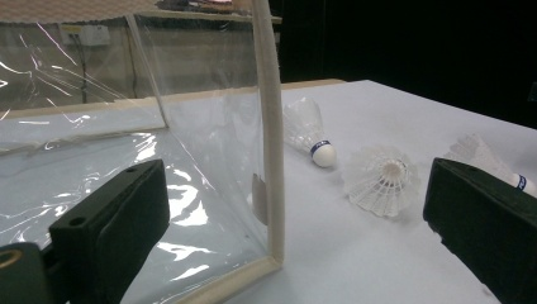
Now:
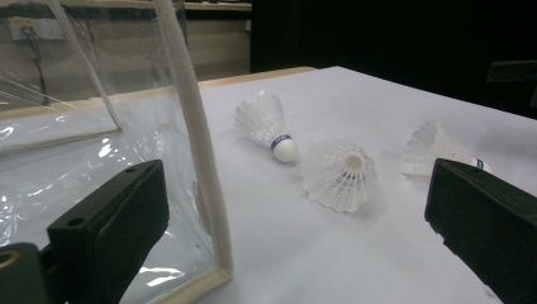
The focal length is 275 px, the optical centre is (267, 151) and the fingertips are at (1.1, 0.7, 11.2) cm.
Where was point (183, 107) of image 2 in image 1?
[262, 101]
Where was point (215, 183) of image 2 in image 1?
[280, 173]
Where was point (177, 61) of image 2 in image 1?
[266, 60]
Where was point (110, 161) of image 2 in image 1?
[156, 156]
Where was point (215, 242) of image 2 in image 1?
[271, 231]
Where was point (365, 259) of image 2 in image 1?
[407, 261]
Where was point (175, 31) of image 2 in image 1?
[269, 34]
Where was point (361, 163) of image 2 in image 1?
[400, 171]
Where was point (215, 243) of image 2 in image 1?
[271, 233]
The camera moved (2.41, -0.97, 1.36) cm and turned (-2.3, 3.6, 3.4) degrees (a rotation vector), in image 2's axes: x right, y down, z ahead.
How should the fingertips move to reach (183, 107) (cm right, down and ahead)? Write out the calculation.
In image 1: (262, 101)
Lens distortion: small
Without the rotation = (262, 101) rotated by (2.3, -3.6, -3.4) degrees = (241, 90)
Shift in x = 241 - 183 = 58 px
Pixels from centre = 241 - 267 = -26 px
Depth = (focal length × move right - pixels from centre × move ahead) / shift = (275 × 2.41 - (-26) × 1.36) / 58 = (662.75 - (-35.36)) / 58 = 698.11 / 58 = 12.0 cm
Right of the camera = (x - centre x) × depth / focal length = (183 - 267) × 12.0 / 275 = -3.7 cm
Down from the camera = (y - centre y) × depth / focal length = (107 - 151) × 12.0 / 275 = -1.9 cm
From the fingertips = (right, down, depth) - fingertips = (-3.7, -1.9, 12.0) - (1.1, 0.7, 11.2) = (-4.8, -2.6, 0.8) cm
Would closing now pinch that exact spot? no
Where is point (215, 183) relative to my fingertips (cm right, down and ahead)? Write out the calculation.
In image 1: (280, 173)
Lens distortion: small
Without the rotation = (280, 173) rotated by (2.3, -3.6, -3.4) degrees = (264, 162)
Shift in x = 264 - 215 = 49 px
Pixels from centre = 264 - 267 = -3 px
Depth = (focal length × move right - pixels from centre × move ahead) / shift = (275 × 2.41 - (-3) × 1.36) / 49 = (662.75 - (-4.08)) / 49 = 666.83 / 49 = 13.6 cm
Right of the camera = (x - centre x) × depth / focal length = (215 - 267) × 13.6 / 275 = -2.6 cm
Down from the camera = (y - centre y) × depth / focal length = (183 - 151) × 13.6 / 275 = 1.6 cm
From the fingertips = (right, down, depth) - fingertips = (-2.6, 1.6, 13.6) - (1.1, 0.7, 11.2) = (-3.7, 0.9, 2.4) cm
Would closing now pinch that exact spot? no
